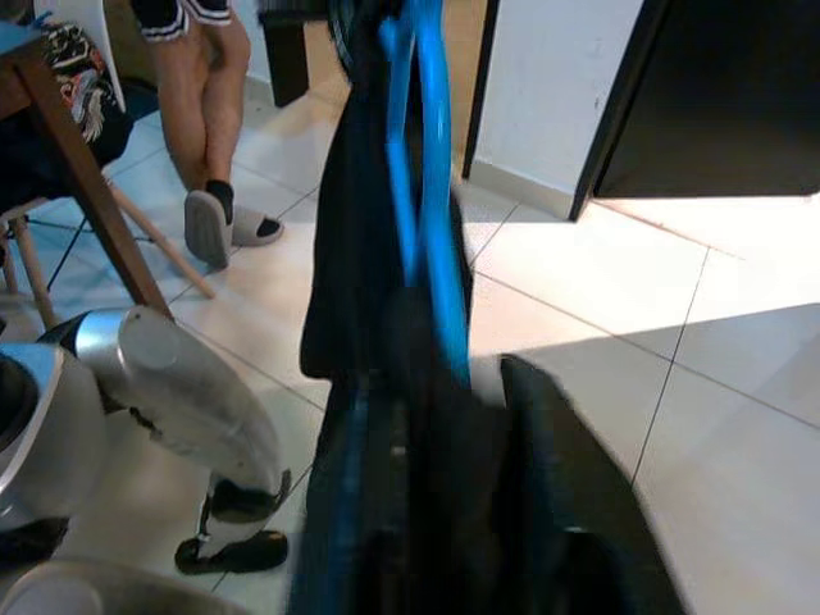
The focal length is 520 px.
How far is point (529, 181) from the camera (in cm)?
138.4
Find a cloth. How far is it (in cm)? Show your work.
Position in the image: (163, 19)
Edges: (139, 21), (231, 21)
Size in pixels = 231 - 139 = 92 px
Real size ~ 17.3 cm
Distance from the camera = focal length * real size / size in pixels = 520 * 17.3 / 92 = 97.8 cm
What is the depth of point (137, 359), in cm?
39.3
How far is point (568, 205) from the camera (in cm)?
136.0
